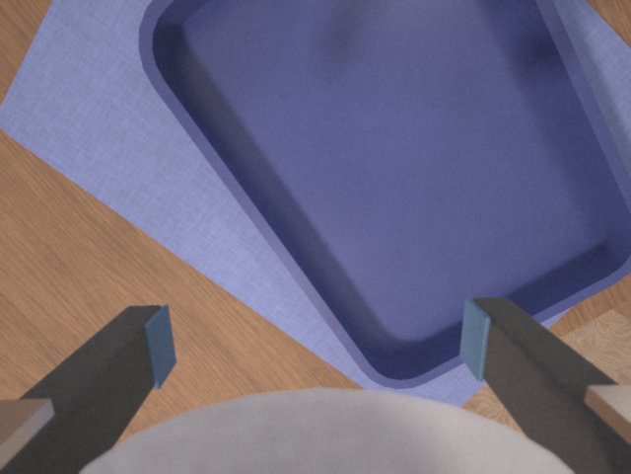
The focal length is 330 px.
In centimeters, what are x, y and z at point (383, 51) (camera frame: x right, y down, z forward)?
(4.3, -11.9, 21.2)

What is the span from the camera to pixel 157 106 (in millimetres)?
227

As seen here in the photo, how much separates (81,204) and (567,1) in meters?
0.36

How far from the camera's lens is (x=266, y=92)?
22.0cm

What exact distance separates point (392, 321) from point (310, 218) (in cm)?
10.5

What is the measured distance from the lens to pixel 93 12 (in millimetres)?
213

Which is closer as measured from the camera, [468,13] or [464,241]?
[468,13]

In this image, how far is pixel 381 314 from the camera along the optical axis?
260 mm

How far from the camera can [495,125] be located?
222mm

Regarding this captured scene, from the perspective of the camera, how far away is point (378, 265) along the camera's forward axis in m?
0.25

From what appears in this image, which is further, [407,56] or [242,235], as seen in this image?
[242,235]

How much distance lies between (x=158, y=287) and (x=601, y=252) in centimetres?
33.6

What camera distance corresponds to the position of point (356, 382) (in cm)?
28.0

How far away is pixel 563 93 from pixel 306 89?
160 millimetres

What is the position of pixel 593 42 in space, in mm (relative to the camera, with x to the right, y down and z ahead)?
(177, -124, 210)

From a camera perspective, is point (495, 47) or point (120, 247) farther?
point (120, 247)

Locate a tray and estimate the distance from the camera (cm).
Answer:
(403,158), 22.9 cm

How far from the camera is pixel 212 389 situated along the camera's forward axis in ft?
0.94
